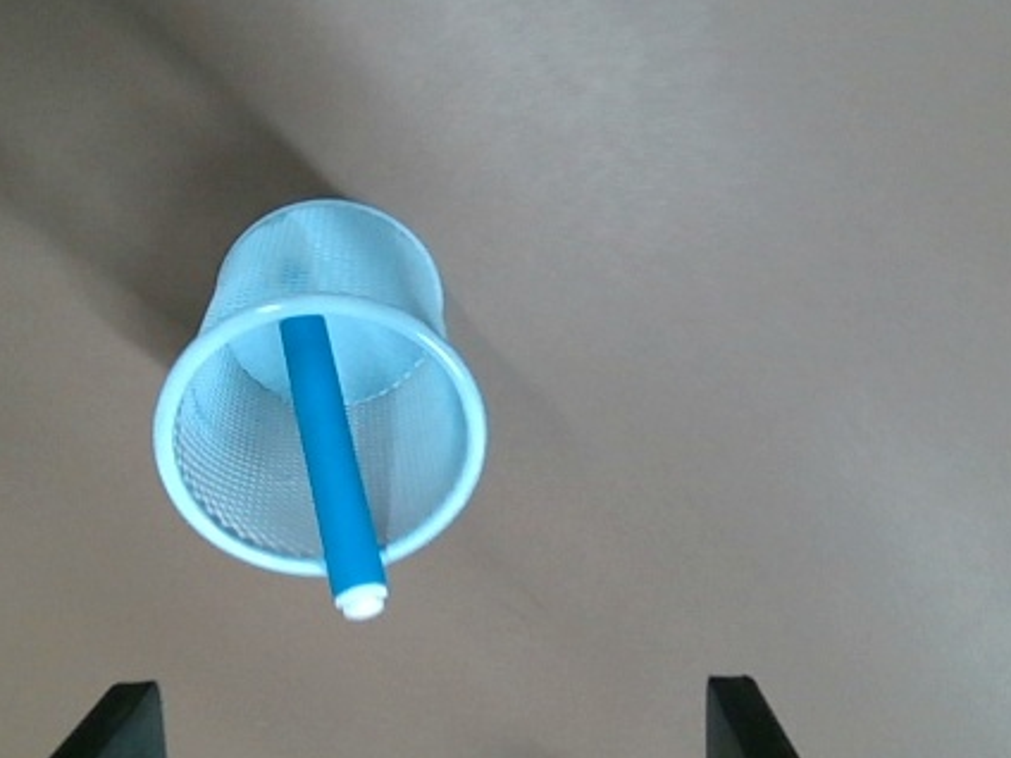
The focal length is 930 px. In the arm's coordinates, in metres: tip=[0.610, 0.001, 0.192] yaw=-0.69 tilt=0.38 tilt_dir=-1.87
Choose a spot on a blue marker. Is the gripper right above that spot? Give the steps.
Blue marker: at (330, 468)
Spot straight below the gripper: (380, 292)
Offset right in the picture ≈ -0.020 m
Offset up in the picture ≈ -0.019 m
Picture right, in the arm's axes = (cos(yaw), sin(yaw)) = (cos(-0.69), sin(-0.69)) = (0.771, -0.637)
Picture up, in the arm's axes = (-sin(yaw), cos(yaw)) = (0.637, 0.771)
Move = offset right · picture right + offset up · picture up = -0.020 · (0.771, -0.637) + (-0.019) · (0.637, 0.771) = (-0.028, -0.002) m
Target = tip + move = (0.610, 0.001) + (-0.028, -0.002) = (0.582, -0.001) m
Distance to move = √((-0.028)² + (-0.002)²) = 0.028 m
Lined up (within 0.02 m)? 0.028 ≥ 0.02, so no
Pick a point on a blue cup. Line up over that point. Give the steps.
Blue cup: at (420, 468)
Spot straight below the gripper: (380, 292)
Offset right in the picture ≈ 0.007 m
Offset up in the picture ≈ -0.032 m
Picture right, in the arm's axes = (cos(yaw), sin(yaw)) = (cos(-0.69), sin(-0.69)) = (0.771, -0.637)
Picture up, in the arm's axes = (-sin(yaw), cos(yaw)) = (0.637, 0.771)
Move = offset right · picture right + offset up · picture up = 0.007 · (0.771, -0.637) + (-0.032) · (0.637, 0.771) = (-0.015, -0.029) m
Target = tip + move = (0.610, 0.001) + (-0.015, -0.029) = (0.595, -0.028) m
Distance to move = √((-0.015)² + (-0.029)²) = 0.033 m
Already lined up (within 0.02 m)? 0.033 ≥ 0.02, so no
